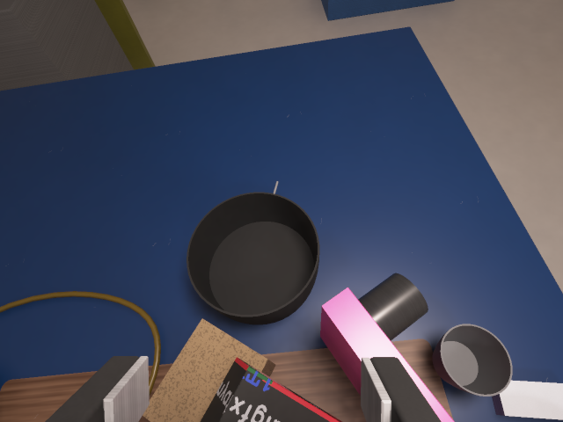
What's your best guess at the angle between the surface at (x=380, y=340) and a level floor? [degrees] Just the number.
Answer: 0
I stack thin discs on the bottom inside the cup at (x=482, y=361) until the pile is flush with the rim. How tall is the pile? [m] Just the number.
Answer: 0.043
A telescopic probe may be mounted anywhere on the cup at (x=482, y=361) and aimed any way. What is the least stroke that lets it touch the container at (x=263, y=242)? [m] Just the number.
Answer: 0.121
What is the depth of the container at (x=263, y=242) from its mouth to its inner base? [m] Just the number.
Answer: 0.059
